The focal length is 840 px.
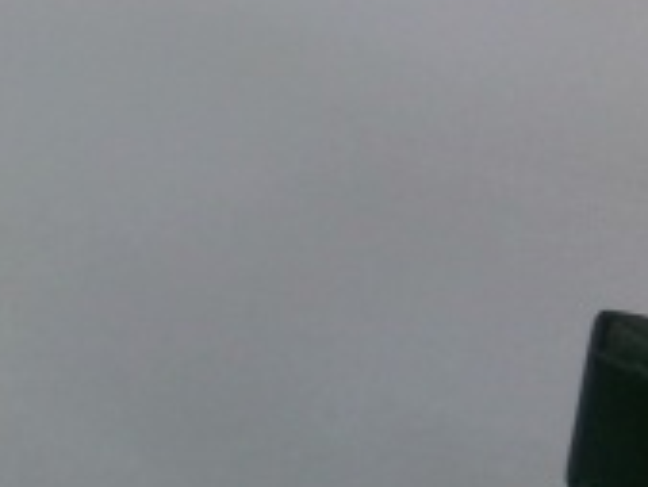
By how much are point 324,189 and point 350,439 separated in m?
0.092

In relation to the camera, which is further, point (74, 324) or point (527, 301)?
point (527, 301)

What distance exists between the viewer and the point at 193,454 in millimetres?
168

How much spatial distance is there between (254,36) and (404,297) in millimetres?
155

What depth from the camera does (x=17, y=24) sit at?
32.4 cm

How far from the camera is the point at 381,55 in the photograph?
0.323 metres

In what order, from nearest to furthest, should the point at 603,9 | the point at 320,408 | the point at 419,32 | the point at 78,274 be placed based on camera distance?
the point at 320,408 → the point at 78,274 → the point at 419,32 → the point at 603,9

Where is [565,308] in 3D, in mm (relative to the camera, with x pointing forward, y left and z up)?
(219, -56, -16)

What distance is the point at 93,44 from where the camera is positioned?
31.4 centimetres

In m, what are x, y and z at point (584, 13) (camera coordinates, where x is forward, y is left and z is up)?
(0.366, -0.099, 0.090)

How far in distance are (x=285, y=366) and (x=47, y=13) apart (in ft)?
0.711

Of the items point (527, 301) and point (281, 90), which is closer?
point (527, 301)

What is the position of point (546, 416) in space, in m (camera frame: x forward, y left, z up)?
(0.189, -0.045, -0.037)

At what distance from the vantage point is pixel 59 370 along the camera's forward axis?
18.1 cm

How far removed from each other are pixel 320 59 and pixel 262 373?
0.529 feet

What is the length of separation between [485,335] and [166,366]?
75 mm

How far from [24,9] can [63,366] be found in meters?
0.210

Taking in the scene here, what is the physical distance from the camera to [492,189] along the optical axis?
258mm

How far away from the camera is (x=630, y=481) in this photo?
9.9 centimetres

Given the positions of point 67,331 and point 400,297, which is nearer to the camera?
point 67,331

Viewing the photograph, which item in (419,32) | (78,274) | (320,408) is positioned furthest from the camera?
(419,32)

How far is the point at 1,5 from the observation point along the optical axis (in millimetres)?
337

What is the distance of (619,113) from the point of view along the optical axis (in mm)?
302
